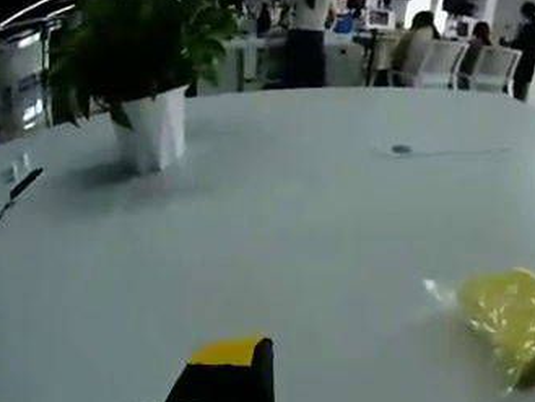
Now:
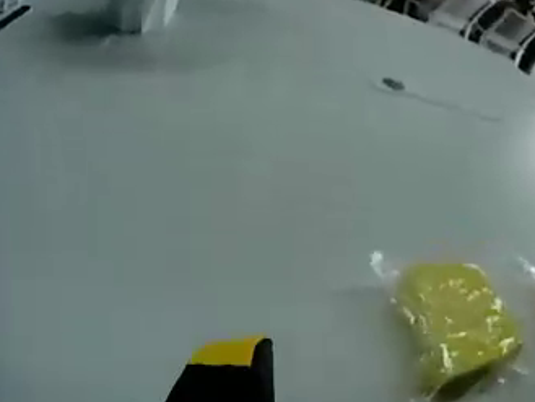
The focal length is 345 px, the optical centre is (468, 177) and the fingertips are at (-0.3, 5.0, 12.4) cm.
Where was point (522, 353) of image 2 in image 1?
out of view
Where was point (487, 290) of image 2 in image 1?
out of view
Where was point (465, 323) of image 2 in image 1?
[530, 317]
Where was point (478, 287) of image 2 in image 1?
[533, 285]
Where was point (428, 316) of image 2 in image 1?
[492, 320]
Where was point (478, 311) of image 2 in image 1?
out of view
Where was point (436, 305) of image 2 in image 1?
[498, 309]
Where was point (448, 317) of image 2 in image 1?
[512, 316]
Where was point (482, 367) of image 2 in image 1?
out of view
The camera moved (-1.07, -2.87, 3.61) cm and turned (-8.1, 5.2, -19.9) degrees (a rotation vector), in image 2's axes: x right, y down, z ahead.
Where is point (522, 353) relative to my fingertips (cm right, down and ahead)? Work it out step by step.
Same point in image 1: out of view, so can't triangulate
Estimated depth: about 27.2 cm
Right of the camera: about 4.7 cm
Down from the camera: about 15.5 cm
Offset = (right, down, depth) - fingertips = (4.7, 15.5, 27.2) - (-0.3, 5.0, 12.4) = (5.0, 10.5, 14.8) cm
Between the fingers? no
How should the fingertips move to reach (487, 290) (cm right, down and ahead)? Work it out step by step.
Same point in image 1: out of view, so can't triangulate
Estimated depth: about 25.7 cm
Right of the camera: about 1.4 cm
Down from the camera: about 8.8 cm
Offset = (right, down, depth) - fingertips = (1.4, 8.8, 25.7) - (-0.3, 5.0, 12.4) = (1.7, 3.8, 13.3) cm
Between the fingers? no
